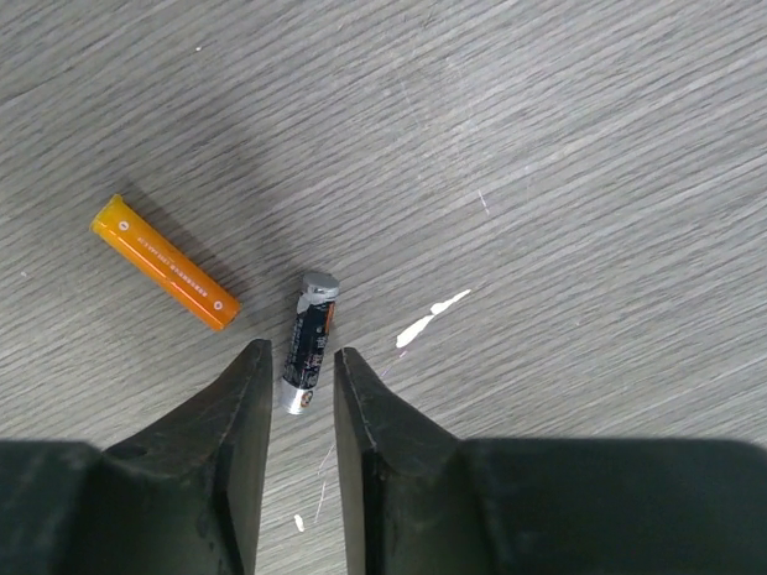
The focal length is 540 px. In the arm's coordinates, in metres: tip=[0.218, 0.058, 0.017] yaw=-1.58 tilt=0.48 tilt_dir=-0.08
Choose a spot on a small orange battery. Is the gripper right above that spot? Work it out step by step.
Small orange battery: at (118, 225)
Spot straight below the gripper: (301, 354)
Gap right in the image ≈ -0.044 m
Gap up in the image ≈ 0.039 m
Image right, in the arm's axes = (cos(yaw), sin(yaw)) = (cos(-1.58), sin(-1.58)) = (-0.009, -1.000)
Image up, in the arm's axes = (-sin(yaw), cos(yaw)) = (1.000, -0.009)
Move = gap right × image right + gap up × image up = -0.044 × (-0.009, -1.000) + 0.039 × (1.000, -0.009) = (0.039, 0.044) m
New position = tip + move = (0.218, 0.058) + (0.039, 0.044) = (0.257, 0.102) m
Distance to move = √(0.039² + 0.044²) = 0.059 m
Lined up (within 0.02 m)? 0.059 ≥ 0.02, so no
